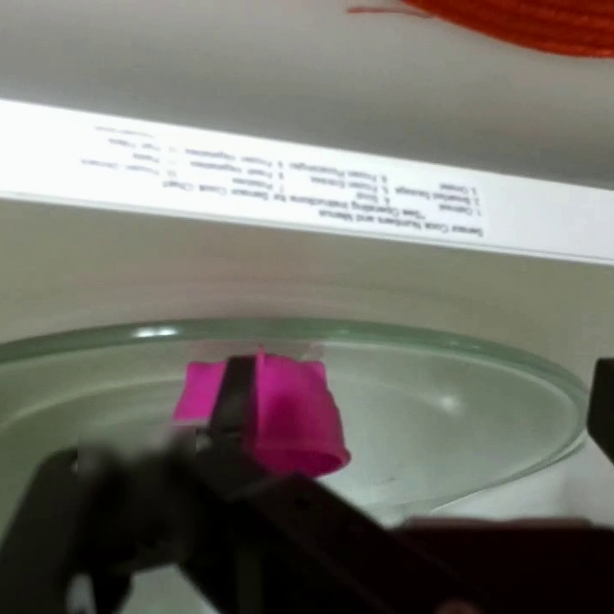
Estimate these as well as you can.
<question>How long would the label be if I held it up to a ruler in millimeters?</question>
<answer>121</answer>
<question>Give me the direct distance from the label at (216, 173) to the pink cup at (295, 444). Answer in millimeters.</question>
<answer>82</answer>
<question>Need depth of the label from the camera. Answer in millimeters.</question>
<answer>177</answer>
